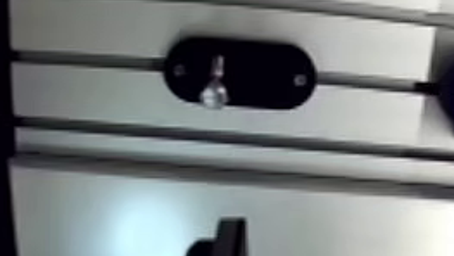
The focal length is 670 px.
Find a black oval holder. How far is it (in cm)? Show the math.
Position in the image: (271, 75)
Endpoints: (162, 66), (314, 79)
Apparent span = sqrt((314 - 162)^2 + (79 - 66)^2) = 153 px
True span ≈ 10.3 cm
Depth = focal length * true span / apparent span = 670 * 10.3 / 153 = 45.1 cm
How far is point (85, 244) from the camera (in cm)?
48.7
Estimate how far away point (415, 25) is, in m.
0.45
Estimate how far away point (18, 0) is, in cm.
42.6
